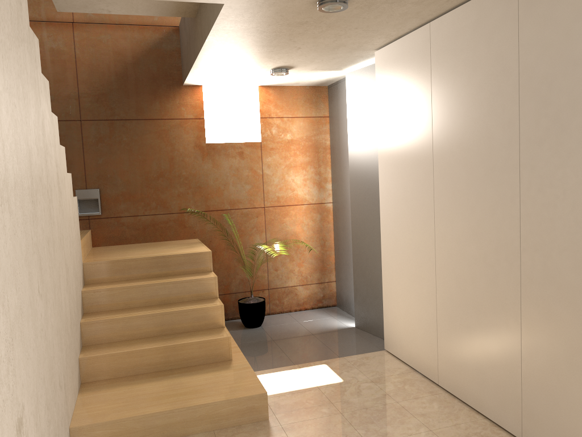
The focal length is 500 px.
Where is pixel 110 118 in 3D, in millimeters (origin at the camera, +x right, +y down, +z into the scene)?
(-1797, -993, 5018)

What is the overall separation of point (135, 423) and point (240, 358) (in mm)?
999

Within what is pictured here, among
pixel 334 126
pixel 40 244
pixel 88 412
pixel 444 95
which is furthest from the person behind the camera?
pixel 334 126

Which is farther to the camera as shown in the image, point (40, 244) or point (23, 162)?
point (40, 244)

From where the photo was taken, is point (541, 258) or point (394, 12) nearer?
point (541, 258)

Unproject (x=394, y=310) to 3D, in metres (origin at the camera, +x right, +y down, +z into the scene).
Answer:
(0.84, 0.75, 4.08)

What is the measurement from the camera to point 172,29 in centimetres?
513

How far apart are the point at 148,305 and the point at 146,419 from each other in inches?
48.0

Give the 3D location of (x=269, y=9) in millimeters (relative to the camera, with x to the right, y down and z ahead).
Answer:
(-125, -1225, 2963)

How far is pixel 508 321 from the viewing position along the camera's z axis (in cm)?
281

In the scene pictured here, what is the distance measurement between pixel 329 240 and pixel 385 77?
2.32 m

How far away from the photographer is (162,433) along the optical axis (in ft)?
9.79

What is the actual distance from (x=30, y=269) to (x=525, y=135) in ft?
8.01

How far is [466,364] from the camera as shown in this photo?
10.5 feet

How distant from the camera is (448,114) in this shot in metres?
3.20

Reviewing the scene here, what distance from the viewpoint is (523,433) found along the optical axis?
2.76 metres

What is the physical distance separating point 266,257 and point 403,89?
2.59 m

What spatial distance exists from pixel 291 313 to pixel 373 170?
2004 mm

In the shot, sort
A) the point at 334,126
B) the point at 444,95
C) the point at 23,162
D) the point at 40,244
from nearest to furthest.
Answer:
the point at 23,162 → the point at 40,244 → the point at 444,95 → the point at 334,126

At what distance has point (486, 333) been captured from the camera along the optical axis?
9.85 feet

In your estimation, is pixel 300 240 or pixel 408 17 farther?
pixel 300 240

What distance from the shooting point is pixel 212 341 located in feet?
12.1

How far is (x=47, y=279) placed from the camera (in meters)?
2.51
